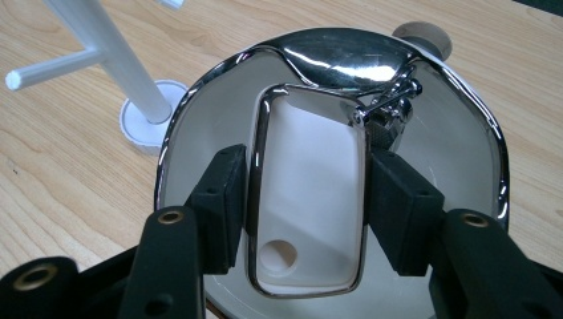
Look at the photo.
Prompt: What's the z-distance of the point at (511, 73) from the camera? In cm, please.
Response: about 22.7 cm

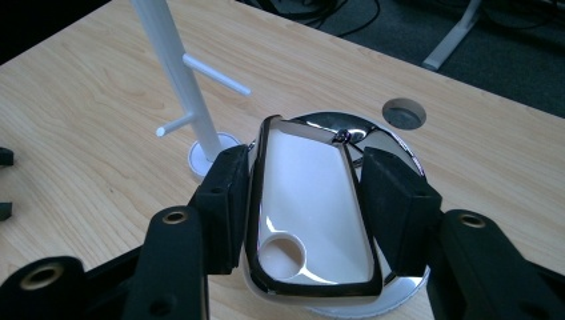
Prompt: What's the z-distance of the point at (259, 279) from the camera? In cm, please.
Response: about 7.8 cm

